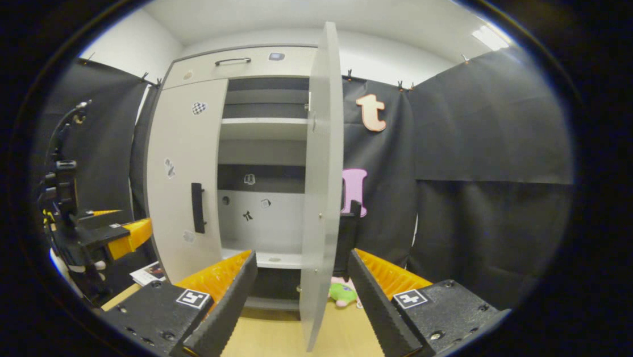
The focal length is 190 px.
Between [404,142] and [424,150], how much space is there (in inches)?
5.81

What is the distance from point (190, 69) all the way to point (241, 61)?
18.3 centimetres

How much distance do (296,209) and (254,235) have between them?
0.246 m

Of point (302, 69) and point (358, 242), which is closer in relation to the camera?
point (302, 69)

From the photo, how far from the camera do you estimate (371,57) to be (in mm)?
1123

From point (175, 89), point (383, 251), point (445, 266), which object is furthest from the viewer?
point (383, 251)

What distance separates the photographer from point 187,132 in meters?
0.392

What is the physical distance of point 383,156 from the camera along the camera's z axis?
105.5 cm

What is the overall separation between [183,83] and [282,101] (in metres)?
0.404

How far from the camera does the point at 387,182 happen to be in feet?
3.515

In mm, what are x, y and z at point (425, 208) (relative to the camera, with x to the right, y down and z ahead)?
(704, 211, 1009)

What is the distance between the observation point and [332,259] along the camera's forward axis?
196mm

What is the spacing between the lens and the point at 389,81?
1129 mm

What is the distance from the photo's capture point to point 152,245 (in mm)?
373

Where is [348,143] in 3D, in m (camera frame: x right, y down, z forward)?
(0.185, -0.231, 1.027)

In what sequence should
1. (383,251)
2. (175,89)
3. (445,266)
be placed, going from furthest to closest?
(383,251) → (445,266) → (175,89)

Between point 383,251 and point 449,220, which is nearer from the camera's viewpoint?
point 449,220

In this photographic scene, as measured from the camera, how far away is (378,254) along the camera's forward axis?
1073 millimetres

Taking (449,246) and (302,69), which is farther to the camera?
(449,246)

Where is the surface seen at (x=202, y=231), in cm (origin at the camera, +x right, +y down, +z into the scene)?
(-28.7, 15.2, 37.9)

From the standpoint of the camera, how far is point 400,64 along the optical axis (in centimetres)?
115.3

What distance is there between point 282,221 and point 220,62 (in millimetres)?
758

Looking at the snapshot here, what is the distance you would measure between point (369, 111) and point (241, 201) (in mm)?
953
